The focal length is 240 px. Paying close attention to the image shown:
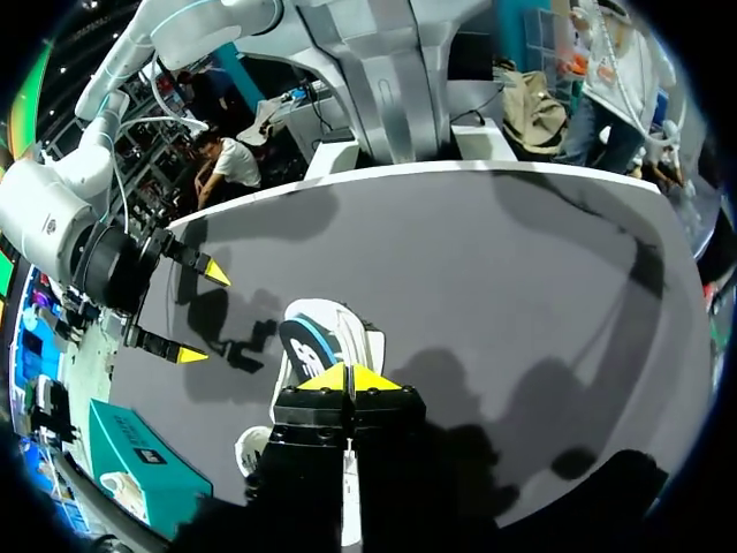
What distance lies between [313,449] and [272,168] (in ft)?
7.323

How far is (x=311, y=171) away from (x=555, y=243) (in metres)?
0.895

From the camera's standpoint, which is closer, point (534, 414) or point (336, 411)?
point (336, 411)

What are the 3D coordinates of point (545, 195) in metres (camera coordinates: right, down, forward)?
(0.326, -0.142, 0.322)

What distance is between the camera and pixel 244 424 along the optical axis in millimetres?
282

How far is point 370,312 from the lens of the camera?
0.319 m

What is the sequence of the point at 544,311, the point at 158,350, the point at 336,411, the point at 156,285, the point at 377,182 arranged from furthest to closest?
the point at 156,285 → the point at 377,182 → the point at 544,311 → the point at 158,350 → the point at 336,411

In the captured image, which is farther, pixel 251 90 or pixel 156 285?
pixel 251 90

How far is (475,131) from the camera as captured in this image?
788 millimetres

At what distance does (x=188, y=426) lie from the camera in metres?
0.297

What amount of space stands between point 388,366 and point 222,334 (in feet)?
0.959

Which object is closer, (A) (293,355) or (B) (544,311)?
(A) (293,355)

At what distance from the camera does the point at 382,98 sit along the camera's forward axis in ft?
1.701

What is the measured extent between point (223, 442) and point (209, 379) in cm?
11.5

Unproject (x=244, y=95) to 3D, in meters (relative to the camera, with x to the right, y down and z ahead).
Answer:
(-1.193, -1.861, 1.783)

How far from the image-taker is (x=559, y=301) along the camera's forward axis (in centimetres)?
24.3

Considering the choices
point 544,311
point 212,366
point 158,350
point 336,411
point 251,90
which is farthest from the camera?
point 251,90

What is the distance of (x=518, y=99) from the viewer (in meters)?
0.858

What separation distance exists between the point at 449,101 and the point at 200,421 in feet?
4.152

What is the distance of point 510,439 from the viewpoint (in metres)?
0.189

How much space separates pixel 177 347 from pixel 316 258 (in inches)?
9.87

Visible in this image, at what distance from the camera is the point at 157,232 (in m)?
0.190

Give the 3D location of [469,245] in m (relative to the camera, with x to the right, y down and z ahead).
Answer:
(0.155, -0.043, 0.323)
